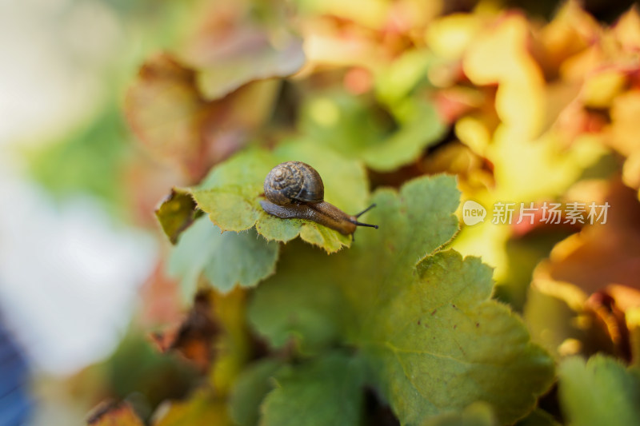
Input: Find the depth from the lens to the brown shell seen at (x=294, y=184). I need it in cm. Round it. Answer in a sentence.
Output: In this image, the depth of the brown shell seen at (x=294, y=184) is roughly 16 centimeters.
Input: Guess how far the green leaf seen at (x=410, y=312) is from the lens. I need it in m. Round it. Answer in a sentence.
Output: Along the camera's viewing axis, the green leaf seen at (x=410, y=312) is 0.15 meters out.
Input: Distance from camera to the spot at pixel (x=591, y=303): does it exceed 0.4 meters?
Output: nope
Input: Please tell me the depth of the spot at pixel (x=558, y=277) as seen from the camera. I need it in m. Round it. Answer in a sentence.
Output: The spot at pixel (x=558, y=277) lies at roughly 0.18 meters from the camera.
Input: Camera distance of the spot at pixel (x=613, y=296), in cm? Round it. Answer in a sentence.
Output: In this image, the depth of the spot at pixel (x=613, y=296) is roughly 17 centimeters.
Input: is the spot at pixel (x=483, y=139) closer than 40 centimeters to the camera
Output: yep
